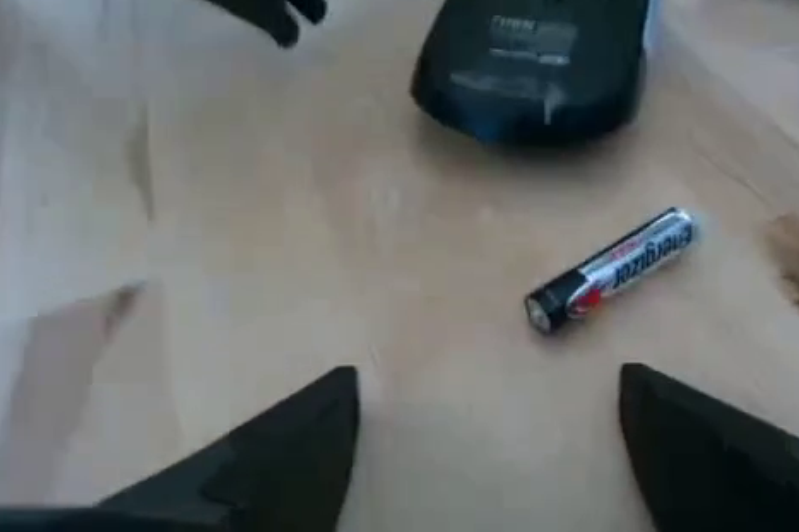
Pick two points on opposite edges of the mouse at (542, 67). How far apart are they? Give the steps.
Real size ≈ 5.9 cm
Edge pixels: (416, 67), (645, 67)
Size in the image = 645 − 416 = 229 px
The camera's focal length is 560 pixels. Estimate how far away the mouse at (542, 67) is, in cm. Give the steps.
Depth = focal length × real size / size in the image = 560 × 5.9 / 229 = 14.4 cm
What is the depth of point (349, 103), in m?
0.171
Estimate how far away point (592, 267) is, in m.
0.120
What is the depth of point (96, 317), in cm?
13.3
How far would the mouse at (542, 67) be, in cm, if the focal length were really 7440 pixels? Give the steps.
Depth = focal length × real size / size in the image = 7440 × 5.9 / 229 = 191.7 cm
